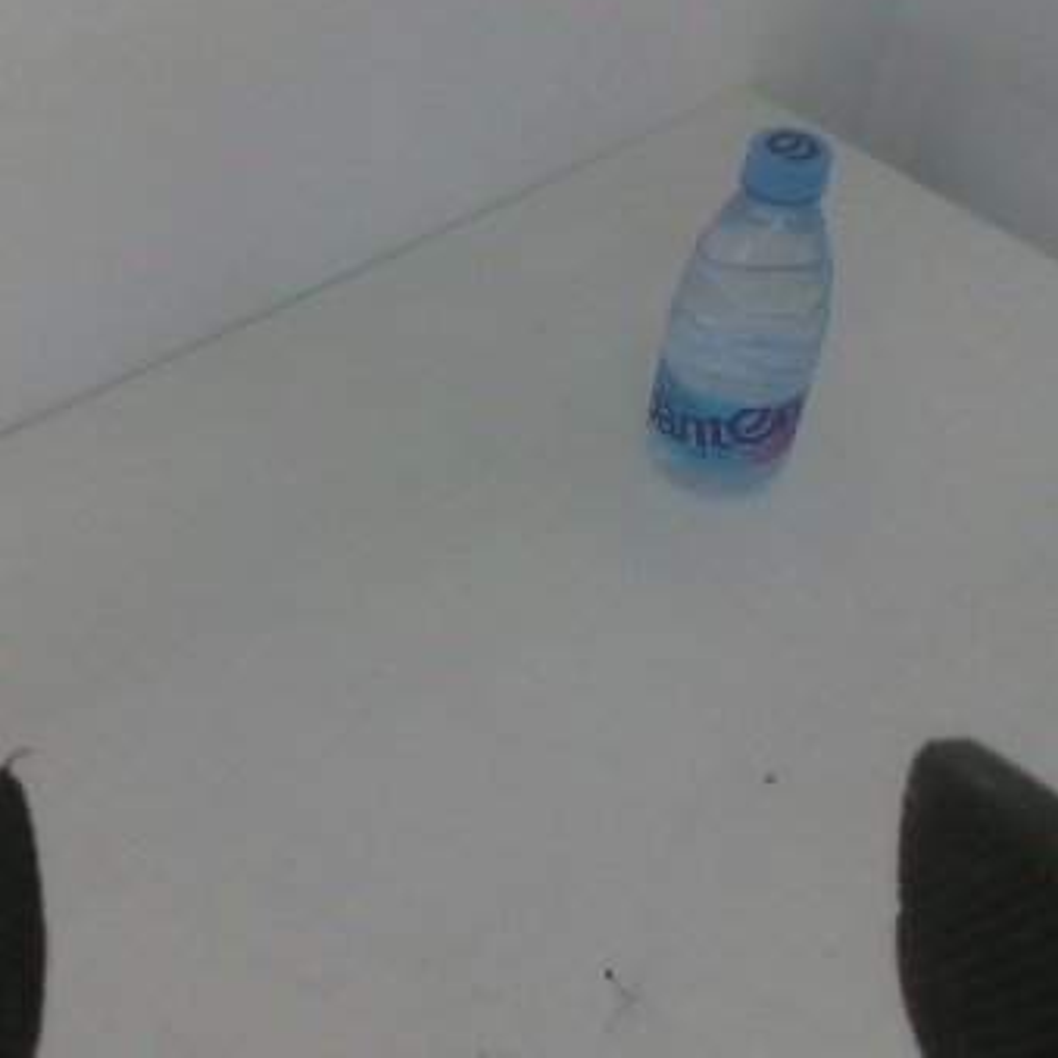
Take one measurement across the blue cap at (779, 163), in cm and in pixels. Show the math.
True size ≈ 3.0 cm
Opposite edges: (748, 156), (827, 176)
Apparent size = √((827 − 748)² + (176 − 156)²) = 81 px
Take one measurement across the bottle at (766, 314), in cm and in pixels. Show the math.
True size ≈ 5.9 cm
Opposite edges: (680, 292), (825, 329)
Apparent size = √((825 − 680)² + (329 − 292)²) = 150 px
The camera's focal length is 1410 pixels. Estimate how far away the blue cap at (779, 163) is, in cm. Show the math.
Distance = focal length × true size / apparent size = 1410 × 3.0 / 81 = 52.2 cm
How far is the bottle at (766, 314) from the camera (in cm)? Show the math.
Distance = focal length × true size / apparent size = 1410 × 5.9 / 150 = 55.5 cm
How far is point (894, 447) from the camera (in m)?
0.664
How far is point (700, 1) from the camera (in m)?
0.817
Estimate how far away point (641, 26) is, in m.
0.796
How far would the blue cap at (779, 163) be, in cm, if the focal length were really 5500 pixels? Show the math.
Distance = focal length × true size / apparent size = 5500 × 3.0 / 81 = 203.7 cm
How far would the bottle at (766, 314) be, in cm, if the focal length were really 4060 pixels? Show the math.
Distance = focal length × true size / apparent size = 4060 × 5.9 / 150 = 159.7 cm
